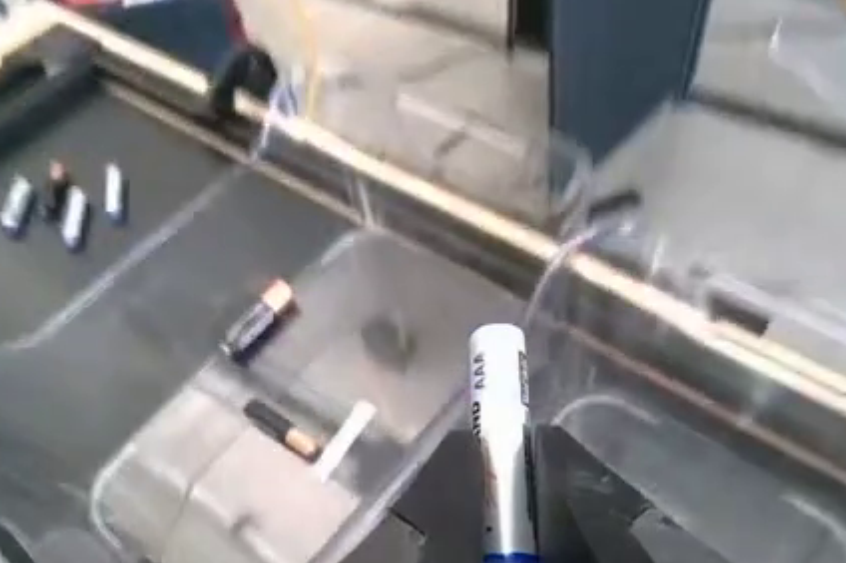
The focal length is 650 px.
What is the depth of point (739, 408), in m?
0.31
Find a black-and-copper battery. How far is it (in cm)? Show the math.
Pixel: (272, 308)
Edge pixels: (229, 354), (290, 288)
Size in pixels = √((290 - 229)² + (354 - 288)²) = 90 px
True size ≈ 4.9 cm
Depth = focal length · true size / size in pixels = 650 · 4.9 / 90 = 35.4 cm
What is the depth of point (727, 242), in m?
1.40
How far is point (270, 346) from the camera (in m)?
0.37
